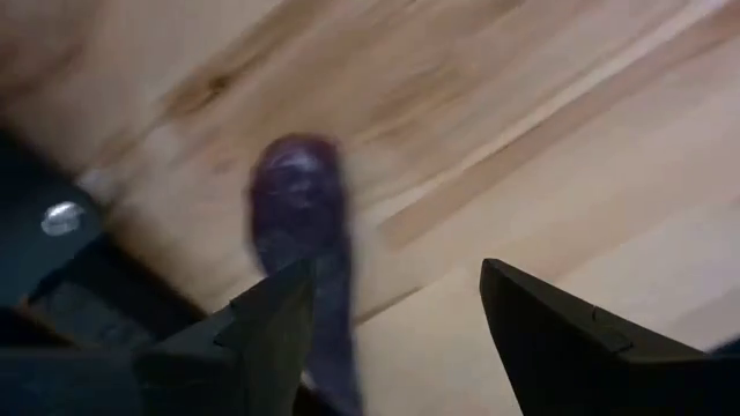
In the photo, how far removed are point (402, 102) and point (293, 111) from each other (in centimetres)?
4.1

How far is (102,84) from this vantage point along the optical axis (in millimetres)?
120

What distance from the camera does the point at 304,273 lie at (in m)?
0.092

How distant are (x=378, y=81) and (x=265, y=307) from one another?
0.313ft

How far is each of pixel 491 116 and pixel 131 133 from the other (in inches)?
5.33

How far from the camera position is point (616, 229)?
20.0cm

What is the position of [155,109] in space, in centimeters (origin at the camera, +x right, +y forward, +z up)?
(-7.4, 12.7, 3.5)

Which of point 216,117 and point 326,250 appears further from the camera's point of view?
point 326,250

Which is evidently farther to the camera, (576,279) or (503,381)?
(503,381)

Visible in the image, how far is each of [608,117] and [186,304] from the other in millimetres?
206

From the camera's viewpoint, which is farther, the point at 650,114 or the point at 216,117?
the point at 650,114

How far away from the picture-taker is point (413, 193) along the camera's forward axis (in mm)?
165

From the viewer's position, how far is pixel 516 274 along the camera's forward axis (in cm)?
9.2

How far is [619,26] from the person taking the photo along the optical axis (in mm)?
143

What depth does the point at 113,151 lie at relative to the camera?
0.430 ft

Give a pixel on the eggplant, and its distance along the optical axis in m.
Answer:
[298,198], 0.149 m

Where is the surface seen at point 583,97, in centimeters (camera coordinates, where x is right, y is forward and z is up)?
(8.9, 15.6, 4.8)

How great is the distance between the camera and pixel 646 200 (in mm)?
193
